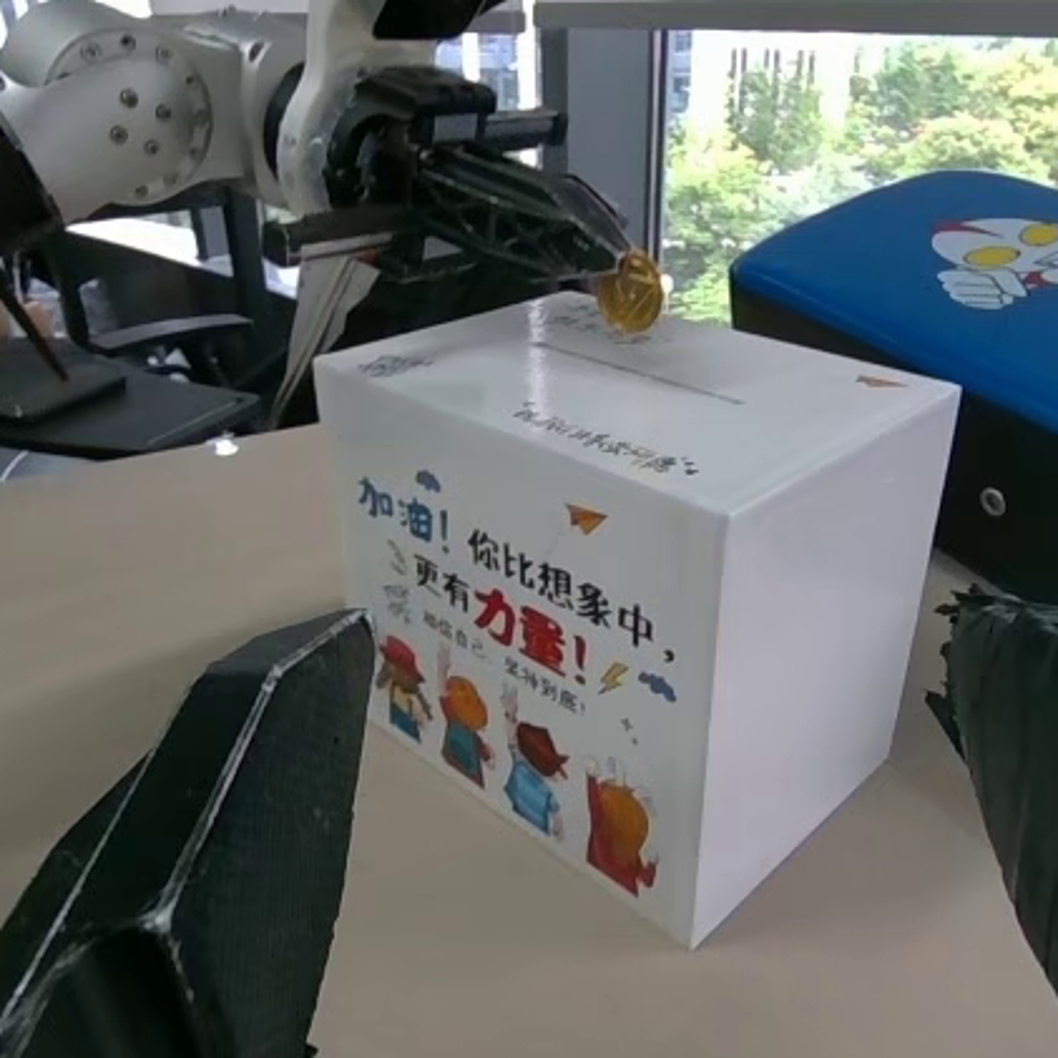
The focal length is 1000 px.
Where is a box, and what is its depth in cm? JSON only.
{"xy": [629, 584], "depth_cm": 26.1}
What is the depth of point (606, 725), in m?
0.288
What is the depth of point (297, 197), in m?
0.333
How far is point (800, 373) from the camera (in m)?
0.303
